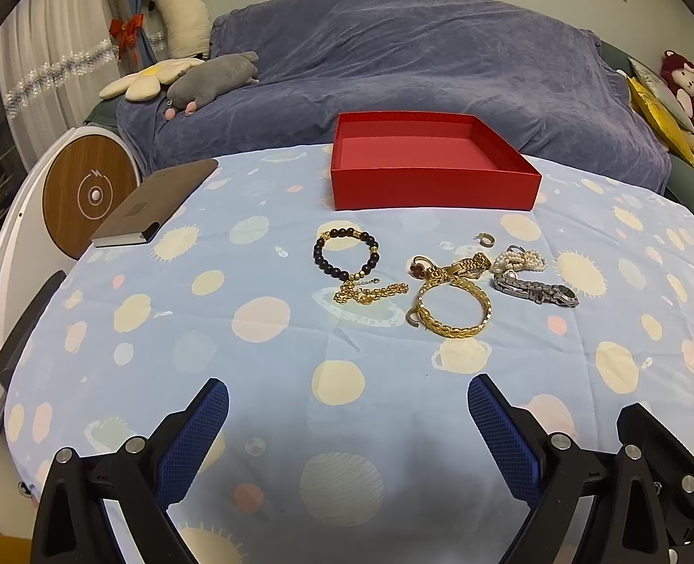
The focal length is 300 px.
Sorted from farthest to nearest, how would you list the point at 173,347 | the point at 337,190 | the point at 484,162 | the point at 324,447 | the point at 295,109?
the point at 295,109 > the point at 484,162 > the point at 337,190 > the point at 173,347 > the point at 324,447

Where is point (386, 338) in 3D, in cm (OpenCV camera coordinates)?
(2.8, 4.0, 20.8)

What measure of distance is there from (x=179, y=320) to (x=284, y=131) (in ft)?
2.599

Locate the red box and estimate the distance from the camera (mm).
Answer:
(435,177), 288 mm

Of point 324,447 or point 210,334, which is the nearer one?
point 324,447

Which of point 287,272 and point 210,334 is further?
point 287,272

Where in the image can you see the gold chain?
(370,294)

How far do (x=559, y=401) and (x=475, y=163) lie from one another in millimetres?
355

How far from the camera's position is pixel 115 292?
26.8 centimetres

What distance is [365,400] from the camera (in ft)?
0.581

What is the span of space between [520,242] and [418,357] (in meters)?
0.178

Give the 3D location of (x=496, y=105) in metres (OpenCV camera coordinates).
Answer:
(0.456, -0.555, 0.720)

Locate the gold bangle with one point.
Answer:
(453, 306)

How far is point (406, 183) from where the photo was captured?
0.295m

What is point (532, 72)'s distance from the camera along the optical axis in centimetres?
85.2

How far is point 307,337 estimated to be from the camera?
0.214 m

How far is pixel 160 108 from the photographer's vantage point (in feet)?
2.853

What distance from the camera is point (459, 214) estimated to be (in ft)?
1.000

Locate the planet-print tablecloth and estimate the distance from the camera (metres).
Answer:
(262, 359), 0.203 metres

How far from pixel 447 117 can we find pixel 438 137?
42 mm

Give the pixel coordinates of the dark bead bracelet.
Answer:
(346, 253)

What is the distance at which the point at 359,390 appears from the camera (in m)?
0.182

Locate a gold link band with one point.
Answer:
(459, 268)
